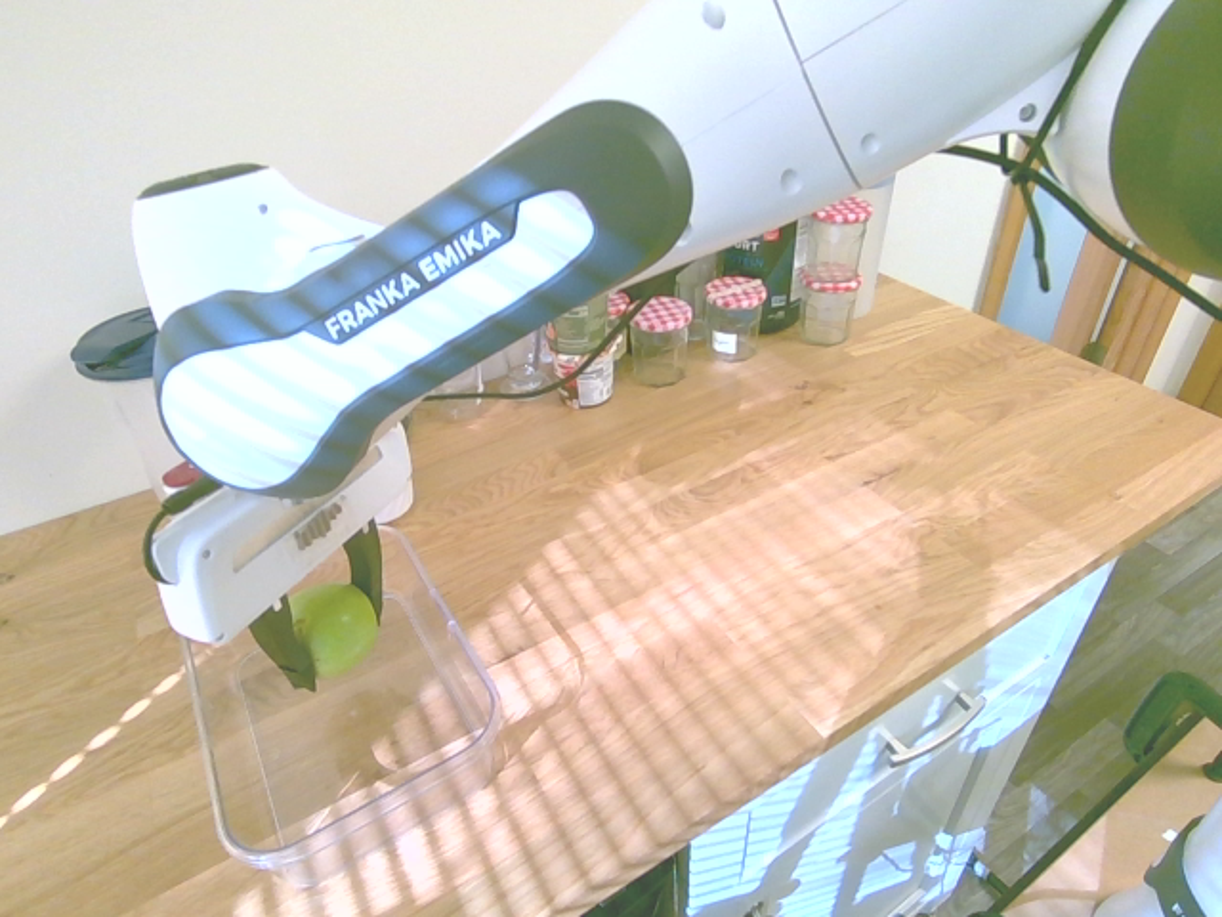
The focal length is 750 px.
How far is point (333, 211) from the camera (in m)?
0.400
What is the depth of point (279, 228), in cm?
38.4
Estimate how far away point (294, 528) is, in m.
0.483
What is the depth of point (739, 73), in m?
0.258
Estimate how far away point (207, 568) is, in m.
0.425
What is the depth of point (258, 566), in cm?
46.0
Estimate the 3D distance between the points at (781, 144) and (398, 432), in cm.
37.0
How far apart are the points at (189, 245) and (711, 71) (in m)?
0.274
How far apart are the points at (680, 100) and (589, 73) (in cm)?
3.7
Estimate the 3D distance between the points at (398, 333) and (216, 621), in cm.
25.6
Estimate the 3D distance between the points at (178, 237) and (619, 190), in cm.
24.9
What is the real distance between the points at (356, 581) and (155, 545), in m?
0.185
